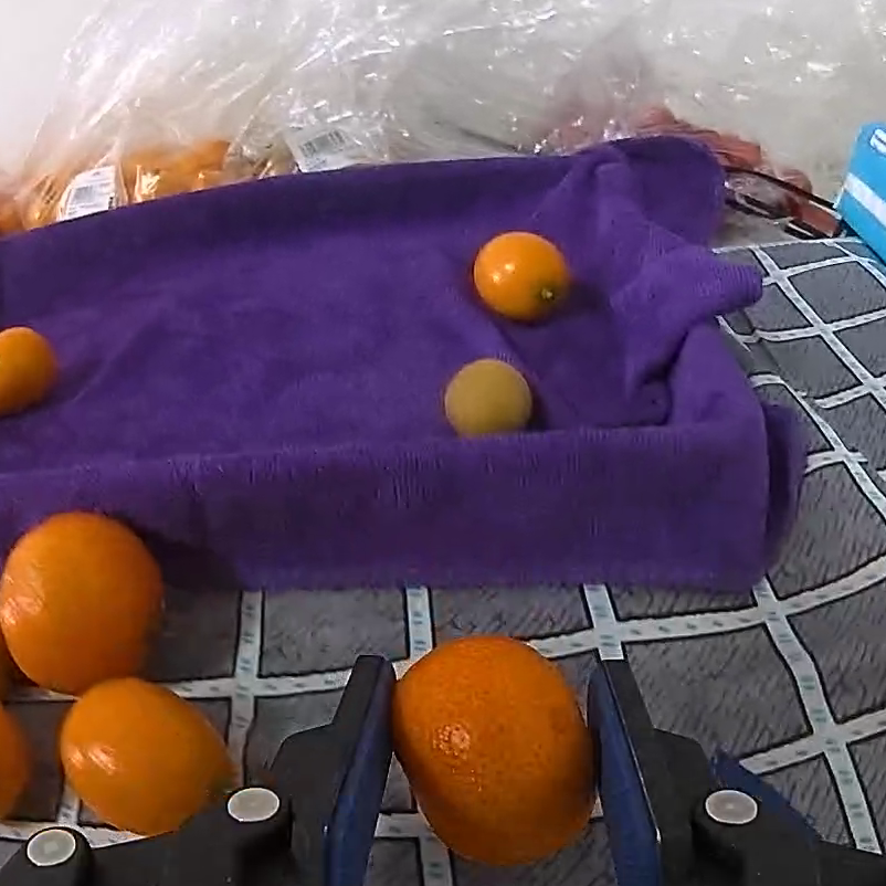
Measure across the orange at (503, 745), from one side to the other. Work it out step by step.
True size ≈ 2.9 cm
Edge pixels: (412, 787), (579, 712)
Size in the image = √((579 - 412)² + (787 - 712)²) = 183 px
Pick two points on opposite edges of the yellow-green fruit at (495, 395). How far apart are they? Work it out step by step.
True size ≈ 2.4 cm
Edge pixels: (444, 401), (531, 392)
Size in the image = √((531 - 444)² + (401 - 392)²) = 87 px
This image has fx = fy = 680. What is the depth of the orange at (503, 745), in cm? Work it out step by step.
Depth = focal length · true size / size in the image = 680 · 2.9 / 183 = 10.8 cm
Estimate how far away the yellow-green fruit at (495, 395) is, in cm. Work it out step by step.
Depth = focal length · true size / size in the image = 680 · 2.4 / 87 = 18.8 cm
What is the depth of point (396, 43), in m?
0.282
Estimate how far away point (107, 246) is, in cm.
28.0
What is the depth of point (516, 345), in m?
0.223
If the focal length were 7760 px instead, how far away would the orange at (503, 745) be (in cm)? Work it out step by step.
Depth = focal length · true size / size in the image = 7760 · 2.9 / 183 = 123.0 cm
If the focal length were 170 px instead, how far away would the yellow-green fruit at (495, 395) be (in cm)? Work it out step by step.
Depth = focal length · true size / size in the image = 170 · 2.4 / 87 = 4.7 cm
